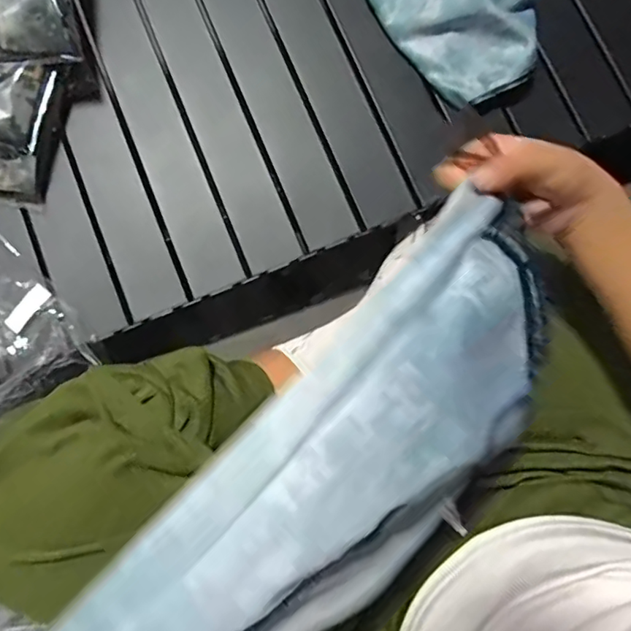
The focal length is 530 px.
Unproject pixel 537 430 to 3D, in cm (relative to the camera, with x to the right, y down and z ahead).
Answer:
(18.5, 9.5, 48.1)

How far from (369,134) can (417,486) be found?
1.198 ft

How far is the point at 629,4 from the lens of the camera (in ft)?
1.835

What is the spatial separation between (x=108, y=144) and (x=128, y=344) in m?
0.199

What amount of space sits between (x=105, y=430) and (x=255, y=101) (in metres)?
0.335

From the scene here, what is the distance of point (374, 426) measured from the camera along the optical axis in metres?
0.247

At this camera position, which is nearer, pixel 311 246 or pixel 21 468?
pixel 21 468

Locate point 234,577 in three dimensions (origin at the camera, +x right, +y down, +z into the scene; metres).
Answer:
(-0.034, 0.104, 0.221)

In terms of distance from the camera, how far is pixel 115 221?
485mm

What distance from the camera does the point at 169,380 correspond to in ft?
1.383

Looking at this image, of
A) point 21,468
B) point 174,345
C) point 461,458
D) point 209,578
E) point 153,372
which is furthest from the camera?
point 174,345

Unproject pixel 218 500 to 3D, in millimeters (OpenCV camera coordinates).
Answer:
(-44, 82, 242)

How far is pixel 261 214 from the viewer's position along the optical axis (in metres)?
0.502

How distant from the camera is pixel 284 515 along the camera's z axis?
0.230 m

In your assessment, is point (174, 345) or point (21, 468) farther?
point (174, 345)

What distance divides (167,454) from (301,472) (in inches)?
7.38

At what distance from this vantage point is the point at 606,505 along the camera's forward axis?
0.435m

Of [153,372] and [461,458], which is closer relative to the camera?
[461,458]

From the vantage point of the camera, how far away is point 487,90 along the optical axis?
0.503 meters

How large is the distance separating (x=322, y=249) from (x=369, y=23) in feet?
0.771

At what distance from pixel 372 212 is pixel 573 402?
0.767ft

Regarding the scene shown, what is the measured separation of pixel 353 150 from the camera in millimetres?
513

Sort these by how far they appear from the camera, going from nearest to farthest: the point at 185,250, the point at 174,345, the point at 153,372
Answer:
the point at 153,372 < the point at 185,250 < the point at 174,345
